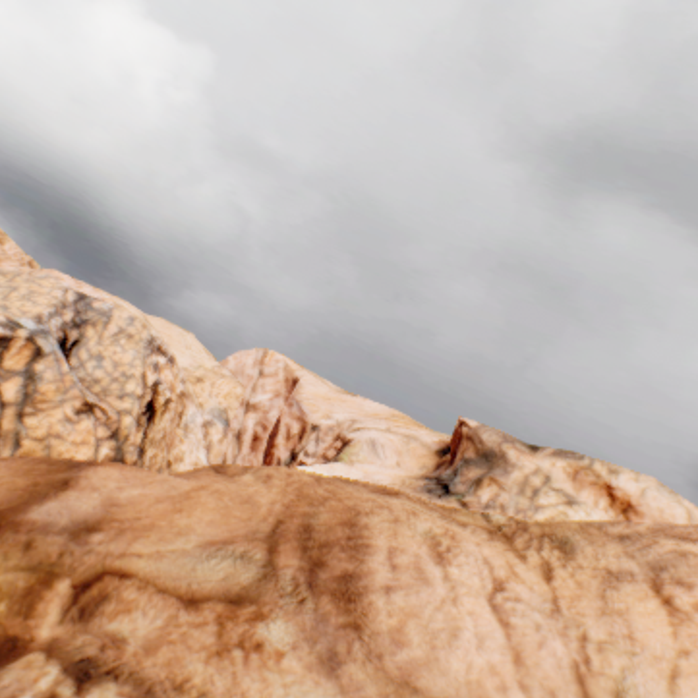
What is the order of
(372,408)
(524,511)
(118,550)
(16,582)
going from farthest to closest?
(372,408) > (524,511) > (118,550) > (16,582)

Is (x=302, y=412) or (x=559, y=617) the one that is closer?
(x=559, y=617)

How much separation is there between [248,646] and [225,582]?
1.08 meters

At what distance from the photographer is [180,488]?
263 inches

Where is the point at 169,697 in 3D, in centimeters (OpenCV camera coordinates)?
(-105, 204, 399)

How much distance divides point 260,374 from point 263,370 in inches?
18.7

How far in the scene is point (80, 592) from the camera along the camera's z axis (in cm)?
527

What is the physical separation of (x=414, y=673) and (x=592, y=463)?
34515 millimetres

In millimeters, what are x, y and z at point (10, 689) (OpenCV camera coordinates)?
(-1926, 1919, 3877)

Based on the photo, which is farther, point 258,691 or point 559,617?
point 559,617

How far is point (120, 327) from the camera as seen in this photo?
123 ft

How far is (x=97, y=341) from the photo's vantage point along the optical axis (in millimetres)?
36193

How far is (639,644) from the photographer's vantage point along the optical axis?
6.53 m

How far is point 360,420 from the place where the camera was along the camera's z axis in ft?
150

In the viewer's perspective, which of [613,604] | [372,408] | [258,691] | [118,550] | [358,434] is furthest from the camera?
[372,408]

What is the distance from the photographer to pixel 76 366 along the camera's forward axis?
3531 centimetres

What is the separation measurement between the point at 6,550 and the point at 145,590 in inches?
45.3

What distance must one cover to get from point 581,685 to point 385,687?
79.4 inches

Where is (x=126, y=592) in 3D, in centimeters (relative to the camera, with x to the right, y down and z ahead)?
(-177, 192, 532)

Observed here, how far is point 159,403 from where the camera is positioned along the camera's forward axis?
39669mm

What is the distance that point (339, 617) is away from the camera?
17.7 ft

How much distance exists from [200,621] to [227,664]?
756 millimetres

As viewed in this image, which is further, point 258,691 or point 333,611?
point 333,611
